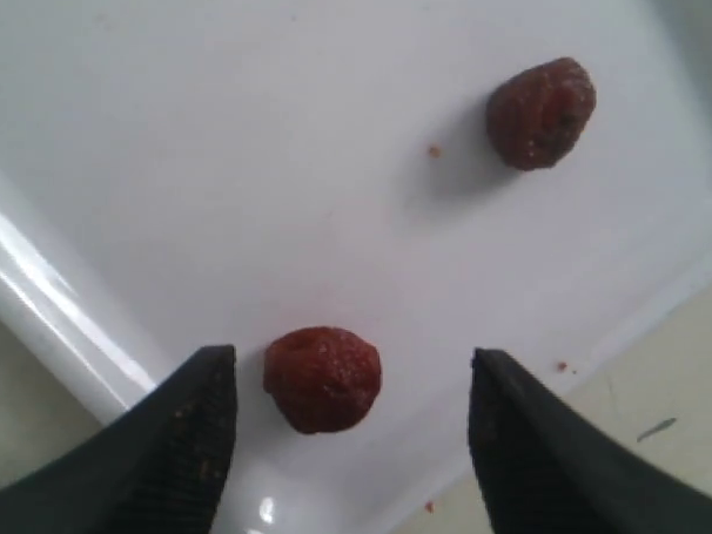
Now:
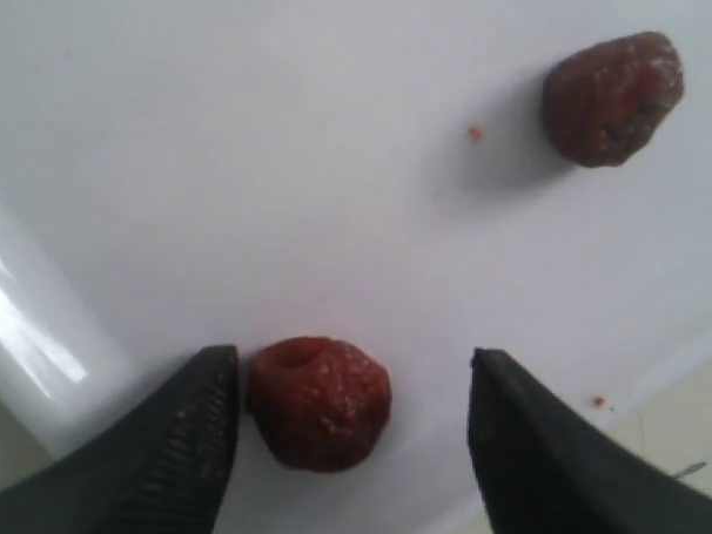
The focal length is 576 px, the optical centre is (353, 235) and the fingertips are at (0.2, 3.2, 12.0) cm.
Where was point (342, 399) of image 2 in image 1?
[338, 371]
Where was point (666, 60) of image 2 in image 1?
[575, 80]
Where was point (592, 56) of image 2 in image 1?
[519, 82]
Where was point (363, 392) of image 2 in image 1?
[356, 365]
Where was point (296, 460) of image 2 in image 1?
[304, 421]
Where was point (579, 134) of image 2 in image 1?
[515, 145]
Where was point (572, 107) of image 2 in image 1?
[506, 124]
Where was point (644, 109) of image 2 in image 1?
[563, 121]
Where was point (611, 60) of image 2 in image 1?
[531, 84]
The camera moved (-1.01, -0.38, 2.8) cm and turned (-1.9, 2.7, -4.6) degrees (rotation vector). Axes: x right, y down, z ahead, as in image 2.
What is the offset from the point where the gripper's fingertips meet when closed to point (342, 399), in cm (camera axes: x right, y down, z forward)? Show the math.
Match in image 1: (338, 371)
Lens distortion: small
With the camera's turn undone = (338, 371) rotated by (1.9, -2.7, 4.6) degrees = (301, 349)
Disparity in y = 349 - 399 = -50 px
Pixels from centre = 349 - 235 = 114 px
Depth = (focal length × move down - pixels from centre × move ahead) / disparity = (576 × (-0.38) - 114 × 2.8) / (-50) = (-218.88 - 319.2) / (-50) = -538.08 / (-50) = 10.8 cm
Right of the camera = (x - centre x) × depth / focal length = (342 - 353) × 10.8 / 576 = -0.2 cm
Down from the camera = (y - centre y) × depth / focal length = (399 - 235) × 10.8 / 576 = 3.1 cm
From the fingertips = (right, down, depth) - fingertips = (-0.2, 3.1, 10.8) - (0.2, 3.2, 12.0) = (-0.4, -0.1, -1.2) cm
Between the fingers? yes
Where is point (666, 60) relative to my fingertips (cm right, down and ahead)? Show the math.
Match in image 1: (575, 80)
Lens distortion: small
With the camera's turn undone = (575, 80) rotated by (1.9, -2.7, 4.6) degrees = (558, 79)
Disparity in x = 558 - 666 = -108 px
Pixels from centre = 558 - 353 = 205 px
Depth = (focal length × move right - pixels from centre × move ahead) / disparity = (576 × (-1.01) - 205 × 2.8) / (-108) = (-581.76 - 574) / (-108) = -1155.76 / (-108) = 10.7 cm
Right of the camera = (x - centre x) × depth / focal length = (666 - 353) × 10.7 / 576 = 5.8 cm
Down from the camera = (y - centre y) × depth / focal length = (60 - 235) × 10.7 / 576 = -3.3 cm
From the fingertips = (right, down, depth) - fingertips = (5.8, -3.3, 10.7) - (0.2, 3.2, 12.0) = (5.6, -6.5, -1.3) cm
Between the fingers? no
